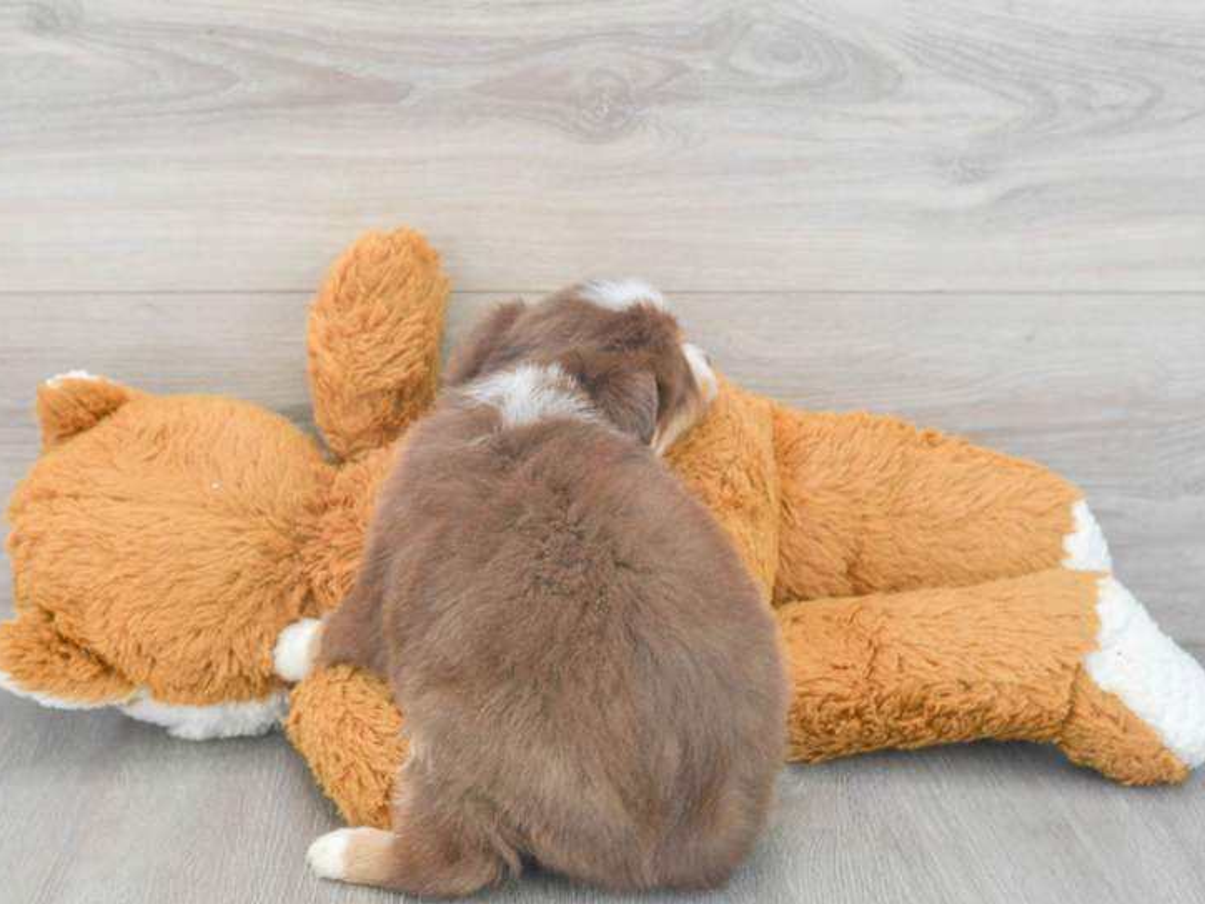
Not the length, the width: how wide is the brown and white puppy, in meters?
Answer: 0.211 m.
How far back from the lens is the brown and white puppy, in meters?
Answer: 0.658 m.
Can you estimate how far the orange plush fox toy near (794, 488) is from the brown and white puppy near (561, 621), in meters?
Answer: 0.227 m.
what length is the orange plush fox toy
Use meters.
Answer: 0.634 m.
